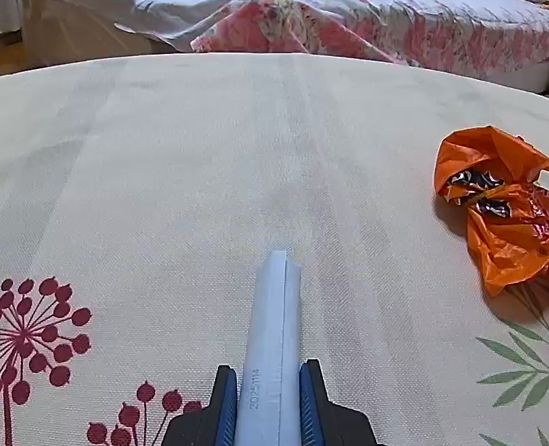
(1) In this picture, how far from the camera is the orange wrapper located at 501,199 in cm?
Solution: Approximately 16.6 centimetres.
(2) Need the farther of the surface at 123,145 and the pale blue flat sachet located at 272,403 from the camera.
Solution: The farther one is the surface at 123,145.
(3) Is the surface at 520,305 further away from the camera than the surface at 259,409? Reply YES or NO.
Solution: YES
(4) the depth at the surface at 52,412 in cm?
Solution: The depth is 10.8 centimetres.
(5) Looking at this photo, what's the depth of the surface at 159,366 in cm?
Solution: The camera is 12.5 centimetres from the surface at 159,366.
(6) Please compute the straight-line distance between the pale blue flat sachet located at 272,403 and the orange wrapper located at 501,199. Measure in cm.
Solution: Around 13.2 centimetres.
(7) depth of the surface at 141,85
Measure in cm.
Solution: I'd estimate 26.6 centimetres.
(8) From this vantage point, how far off is the surface at 279,173 in cm?
Solution: I'd say 20.4 centimetres.
